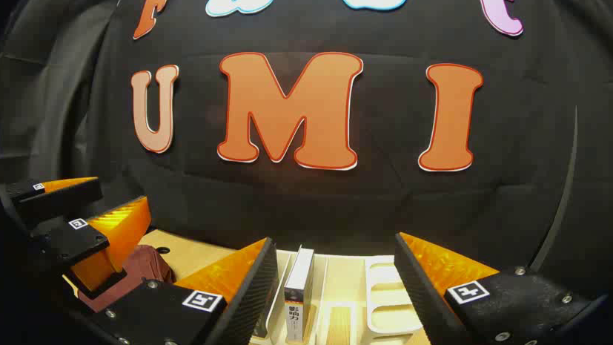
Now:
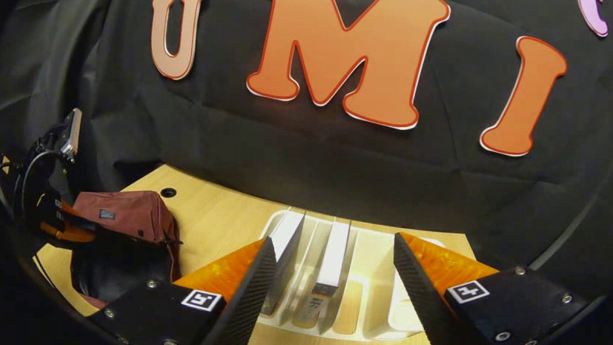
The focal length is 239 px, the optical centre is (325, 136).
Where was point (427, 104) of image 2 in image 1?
[361, 145]
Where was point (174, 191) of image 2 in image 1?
[168, 249]
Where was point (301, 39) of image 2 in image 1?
[253, 110]
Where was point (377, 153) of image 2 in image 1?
[334, 194]
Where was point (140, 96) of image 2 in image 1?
[128, 166]
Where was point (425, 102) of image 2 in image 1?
[359, 143]
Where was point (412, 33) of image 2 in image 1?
[336, 90]
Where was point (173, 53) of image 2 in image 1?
[154, 130]
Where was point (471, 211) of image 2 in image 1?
[439, 229]
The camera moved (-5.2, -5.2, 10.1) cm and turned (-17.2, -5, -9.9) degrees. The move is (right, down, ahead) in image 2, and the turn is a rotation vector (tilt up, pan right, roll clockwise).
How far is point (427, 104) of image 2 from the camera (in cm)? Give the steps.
Same point in image 1: (361, 145)
Lens distortion: too large to triangulate
Estimated depth: about 41.6 cm
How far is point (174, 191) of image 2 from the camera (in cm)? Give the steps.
Same point in image 1: (168, 249)
Lens distortion: too large to triangulate
Estimated depth: about 63.2 cm
